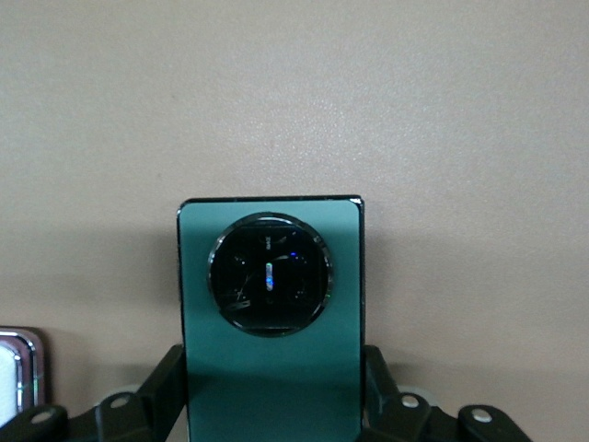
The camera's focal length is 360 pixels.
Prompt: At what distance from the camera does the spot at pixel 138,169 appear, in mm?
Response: 142 millimeters

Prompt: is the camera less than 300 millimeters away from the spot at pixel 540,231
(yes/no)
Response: yes

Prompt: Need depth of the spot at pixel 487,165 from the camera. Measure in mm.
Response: 141 millimeters

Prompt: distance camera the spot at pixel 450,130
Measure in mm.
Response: 140 millimeters

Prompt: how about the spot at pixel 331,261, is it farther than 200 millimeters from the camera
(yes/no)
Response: no

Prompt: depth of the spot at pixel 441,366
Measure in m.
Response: 0.148 meters

